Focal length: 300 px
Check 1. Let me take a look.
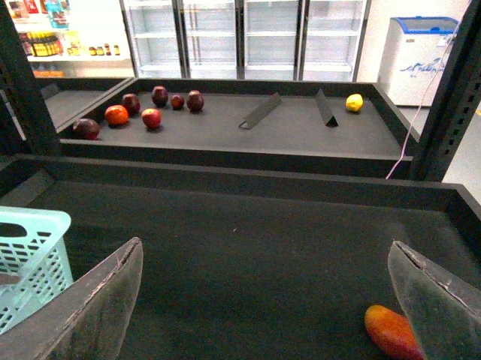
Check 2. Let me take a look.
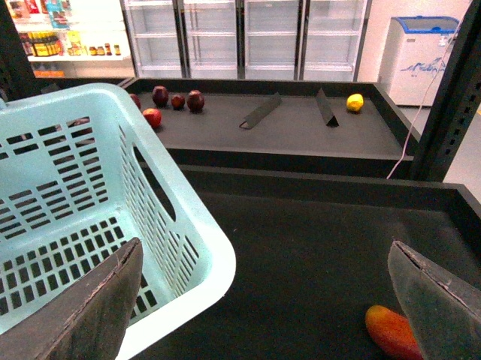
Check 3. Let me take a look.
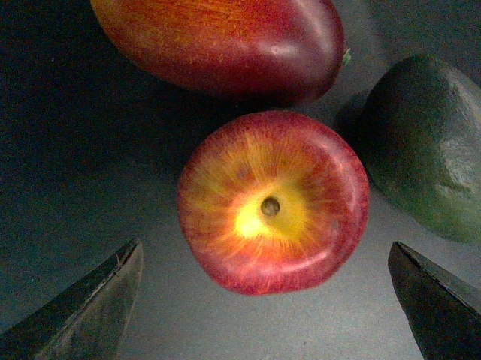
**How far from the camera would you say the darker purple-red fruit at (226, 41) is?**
0.100m

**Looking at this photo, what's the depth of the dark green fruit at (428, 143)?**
0.117m

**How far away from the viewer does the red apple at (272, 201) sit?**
0.100m

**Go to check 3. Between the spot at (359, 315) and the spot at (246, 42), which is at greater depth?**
the spot at (359, 315)

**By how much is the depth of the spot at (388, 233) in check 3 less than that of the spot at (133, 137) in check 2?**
0.132m

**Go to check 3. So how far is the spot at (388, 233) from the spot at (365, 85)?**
0.086m

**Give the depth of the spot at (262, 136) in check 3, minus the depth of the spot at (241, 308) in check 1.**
-0.445m

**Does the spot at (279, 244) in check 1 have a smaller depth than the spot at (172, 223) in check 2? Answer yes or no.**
no

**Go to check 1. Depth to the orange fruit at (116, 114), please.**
1.202m

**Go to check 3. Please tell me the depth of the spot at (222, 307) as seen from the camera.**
0.166m

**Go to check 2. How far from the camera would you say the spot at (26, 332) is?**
0.061m

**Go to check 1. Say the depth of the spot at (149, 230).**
0.715m

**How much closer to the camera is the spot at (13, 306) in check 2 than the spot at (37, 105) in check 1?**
0.486m

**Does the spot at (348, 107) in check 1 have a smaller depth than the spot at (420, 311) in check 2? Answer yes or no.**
no

